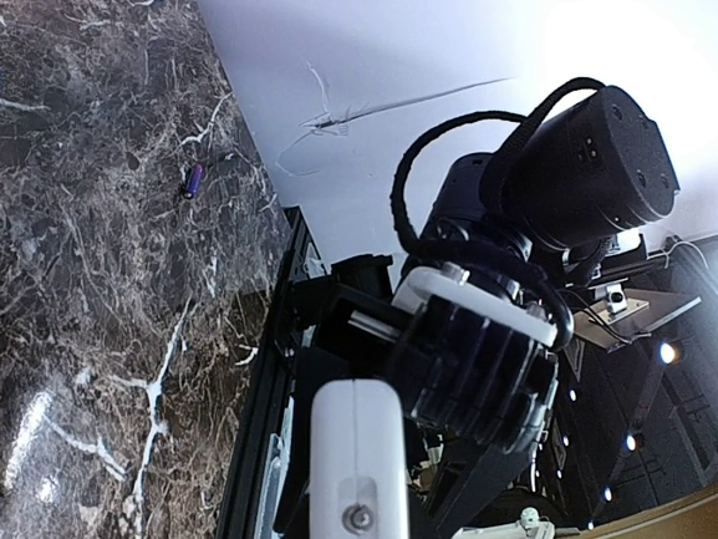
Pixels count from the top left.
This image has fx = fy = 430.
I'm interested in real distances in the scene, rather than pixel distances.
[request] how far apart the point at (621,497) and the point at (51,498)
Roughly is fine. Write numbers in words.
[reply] Four hundred ninety-eight centimetres.
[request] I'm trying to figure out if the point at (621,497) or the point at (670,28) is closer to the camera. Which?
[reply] The point at (670,28).
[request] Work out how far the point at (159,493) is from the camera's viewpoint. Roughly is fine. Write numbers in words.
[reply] Twenty-four centimetres.
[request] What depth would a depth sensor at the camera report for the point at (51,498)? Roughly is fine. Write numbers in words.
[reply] Sixteen centimetres.
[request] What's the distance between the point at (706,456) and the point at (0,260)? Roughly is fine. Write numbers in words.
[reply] Four hundred twenty-two centimetres.
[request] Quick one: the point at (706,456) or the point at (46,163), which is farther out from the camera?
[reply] The point at (706,456).
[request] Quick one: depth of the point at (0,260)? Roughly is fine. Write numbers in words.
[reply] Seventeen centimetres.
